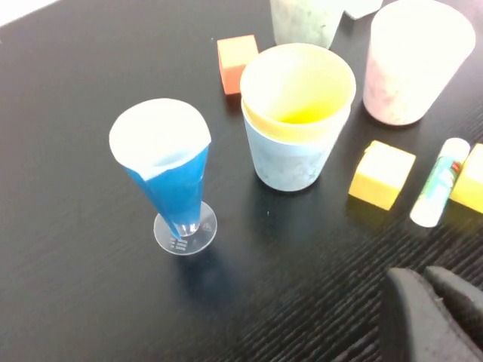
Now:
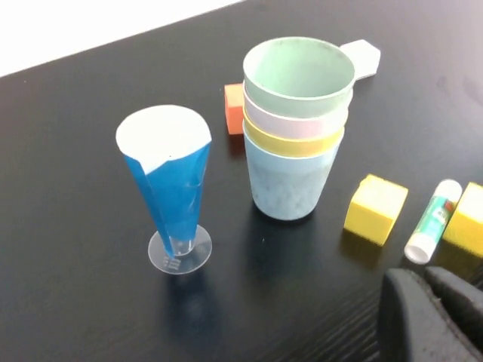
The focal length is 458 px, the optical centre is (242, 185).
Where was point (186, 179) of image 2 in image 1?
[186, 180]
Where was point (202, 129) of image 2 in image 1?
[200, 128]
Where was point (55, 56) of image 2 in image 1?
[33, 10]
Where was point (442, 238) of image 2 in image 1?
[449, 199]
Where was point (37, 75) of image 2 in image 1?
[17, 35]
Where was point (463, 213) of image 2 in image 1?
[470, 176]
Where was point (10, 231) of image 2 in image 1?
[15, 218]
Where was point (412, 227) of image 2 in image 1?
[418, 189]
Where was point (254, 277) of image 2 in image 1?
[262, 253]
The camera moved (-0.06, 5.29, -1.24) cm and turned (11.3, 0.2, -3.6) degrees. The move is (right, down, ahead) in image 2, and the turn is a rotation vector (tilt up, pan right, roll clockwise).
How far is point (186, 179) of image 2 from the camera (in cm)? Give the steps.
Match in image 1: (186, 180)
Lens distortion: small
With the camera's turn undone = (186, 180) rotated by (-11.3, -0.2, 3.6) degrees = (181, 268)
Shift in y = 268 - 179 = 89 px
Pixels from centre = 268 - 185 = 83 px
Depth = (focal length * move down - pixels from centre * move ahead) / shift = (458 * 5.29 - 83 * (-1.24)) / 89 = (2422.82 - (-102.92)) / 89 = 2525.74 / 89 = 28.4 cm
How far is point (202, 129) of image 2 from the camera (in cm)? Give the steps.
Match in image 1: (200, 128)
Lens distortion: small
With the camera's turn undone = (200, 128) rotated by (-11.3, -0.2, 3.6) degrees = (199, 216)
Shift in y = 216 - 129 = 87 px
Pixels from centre = 216 - 185 = 31 px
Depth = (focal length * move down - pixels from centre * move ahead) / shift = (458 * 5.29 - 31 * (-1.24)) / 87 = (2422.82 - (-38.44)) / 87 = 2461.26 / 87 = 28.3 cm
